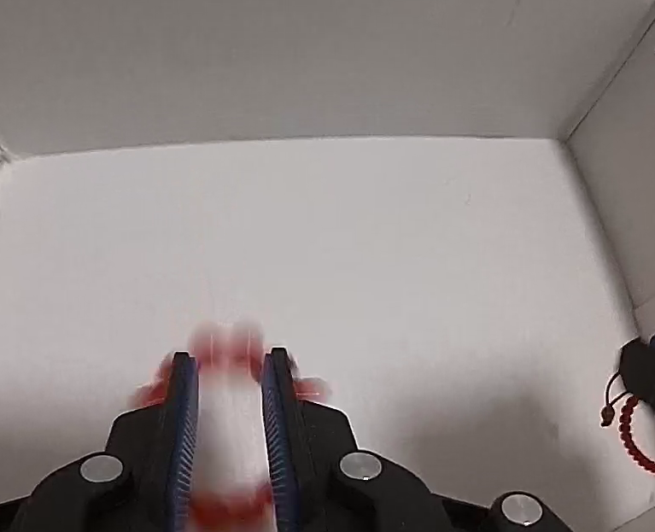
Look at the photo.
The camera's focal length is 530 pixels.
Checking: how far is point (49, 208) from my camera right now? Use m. 0.210 m
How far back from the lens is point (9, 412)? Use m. 0.171 m
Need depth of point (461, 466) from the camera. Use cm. 20.5 cm
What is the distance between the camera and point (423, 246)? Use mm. 245 mm
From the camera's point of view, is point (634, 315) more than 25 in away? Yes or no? No
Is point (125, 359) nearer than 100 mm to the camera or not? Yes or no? No
